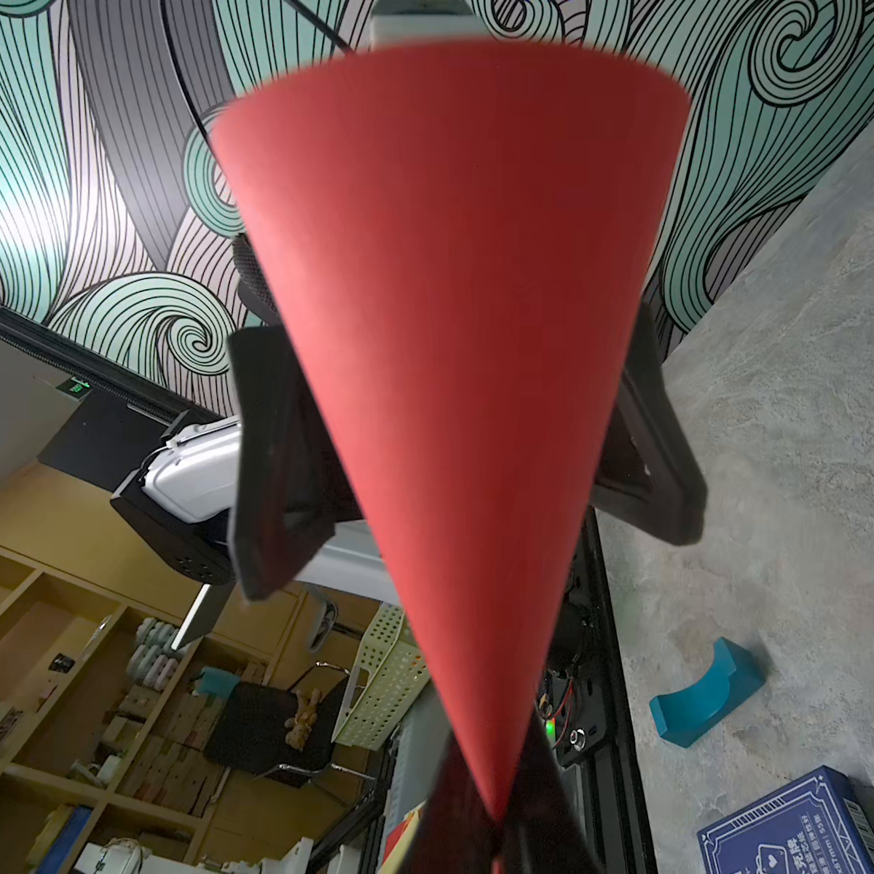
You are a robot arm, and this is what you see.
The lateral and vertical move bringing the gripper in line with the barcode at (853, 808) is eighteen centimetres to the right and seventeen centimetres down.
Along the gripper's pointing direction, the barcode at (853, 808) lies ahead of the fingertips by seven centimetres.
